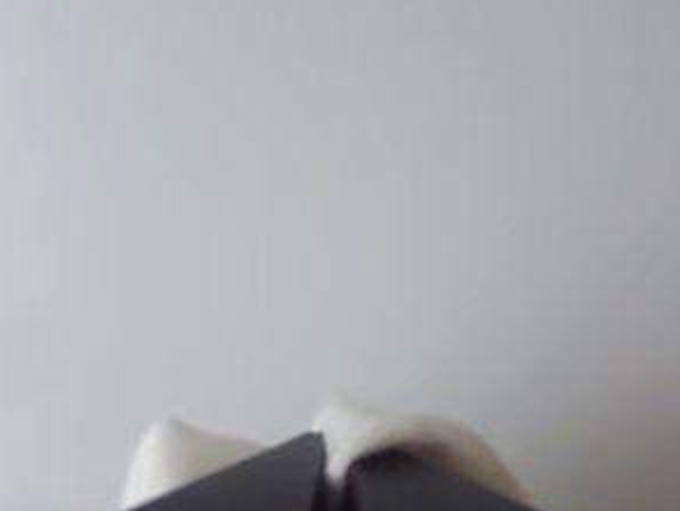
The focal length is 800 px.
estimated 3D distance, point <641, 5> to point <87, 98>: 0.32m
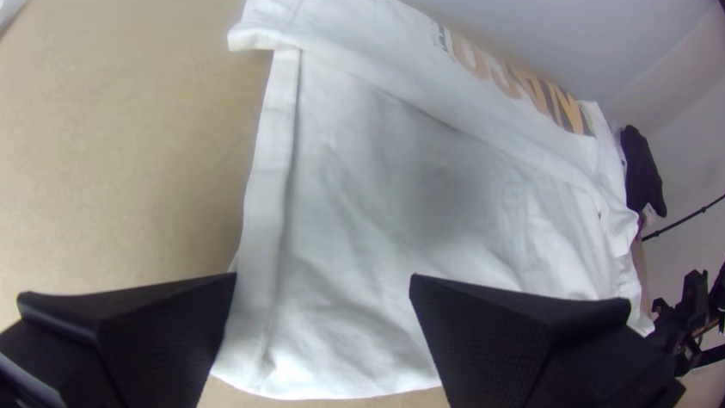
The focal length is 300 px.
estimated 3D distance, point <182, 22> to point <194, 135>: 0.11m
